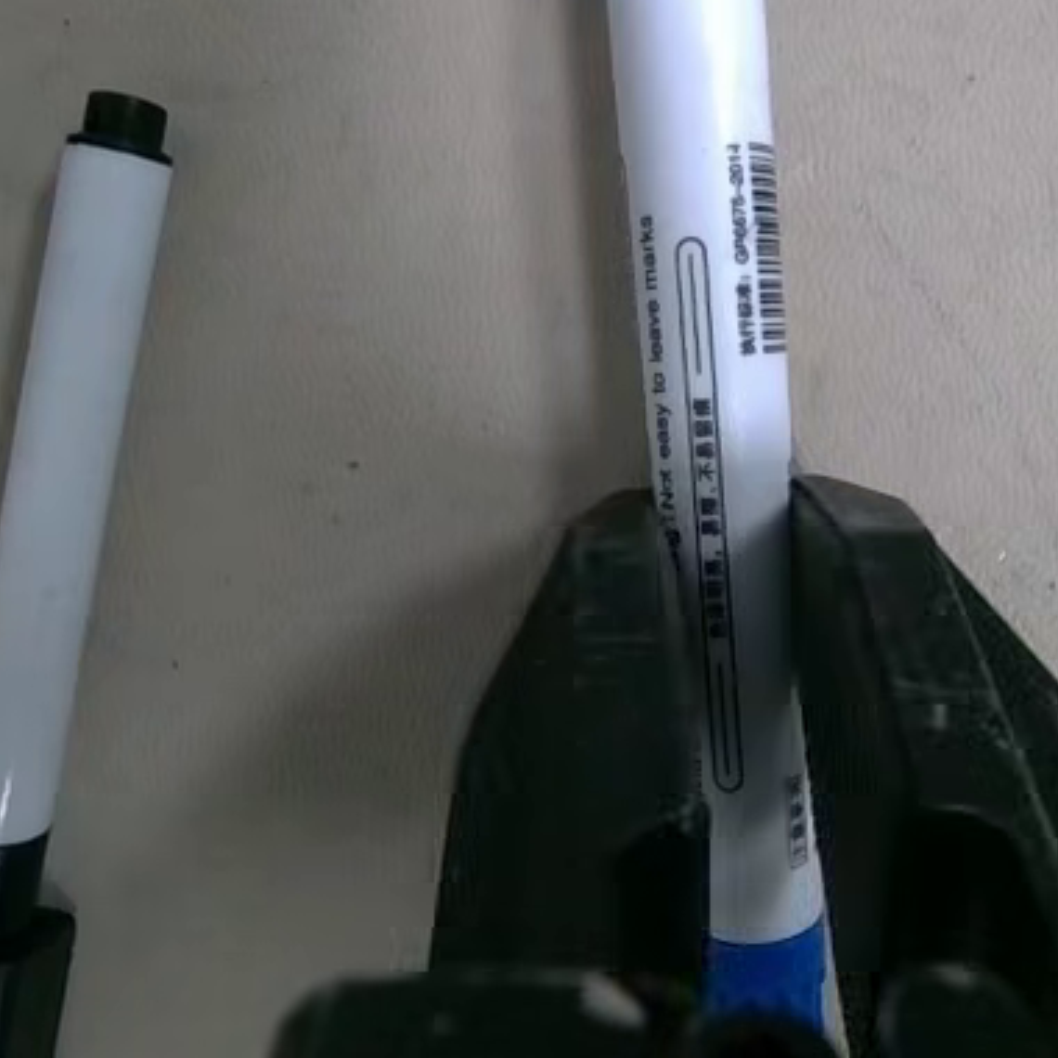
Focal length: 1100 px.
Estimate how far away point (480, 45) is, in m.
0.104
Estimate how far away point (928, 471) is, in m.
0.106
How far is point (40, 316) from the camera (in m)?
0.102
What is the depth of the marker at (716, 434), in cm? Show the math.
Physical span ≈ 1.2 cm
Opposite edges: (649, 440), (788, 429)
Span in the image = √((788 − 649)² + (440 − 429)²) = 139 px
Depth = focal length × physical span ÷ span in the image = 1100 × 1.2 ÷ 139 = 9.5 cm
